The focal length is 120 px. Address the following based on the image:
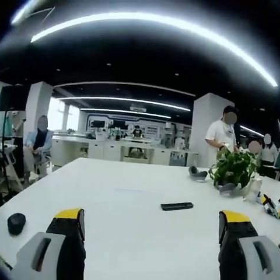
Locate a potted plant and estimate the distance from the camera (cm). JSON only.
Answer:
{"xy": [234, 169], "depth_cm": 58.9}

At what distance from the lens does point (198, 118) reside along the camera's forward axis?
2.925 meters

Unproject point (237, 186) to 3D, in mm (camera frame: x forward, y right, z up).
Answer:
(608, 672, -317)

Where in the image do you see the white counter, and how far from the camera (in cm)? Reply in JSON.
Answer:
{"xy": [106, 198], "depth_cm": 48.0}

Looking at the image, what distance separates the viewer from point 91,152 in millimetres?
2565

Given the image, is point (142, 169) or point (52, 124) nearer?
point (142, 169)

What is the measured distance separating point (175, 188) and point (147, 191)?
0.587 feet

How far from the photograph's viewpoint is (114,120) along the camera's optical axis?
4.762 meters

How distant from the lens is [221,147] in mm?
1301

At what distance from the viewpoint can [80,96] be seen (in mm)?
4059

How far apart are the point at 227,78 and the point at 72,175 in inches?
112.32

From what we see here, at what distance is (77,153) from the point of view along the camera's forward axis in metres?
3.138

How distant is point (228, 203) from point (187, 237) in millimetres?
362

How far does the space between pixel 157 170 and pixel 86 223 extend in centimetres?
81.0

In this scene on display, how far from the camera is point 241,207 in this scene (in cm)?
38.8

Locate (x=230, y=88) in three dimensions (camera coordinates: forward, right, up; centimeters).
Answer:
(210.3, 202.2, 124.5)

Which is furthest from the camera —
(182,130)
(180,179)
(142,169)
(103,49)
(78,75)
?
(182,130)

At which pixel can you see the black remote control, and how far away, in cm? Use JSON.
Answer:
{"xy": [176, 206], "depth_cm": 44.8}

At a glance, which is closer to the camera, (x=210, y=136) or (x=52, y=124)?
(x=210, y=136)

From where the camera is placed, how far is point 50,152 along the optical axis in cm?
244.5
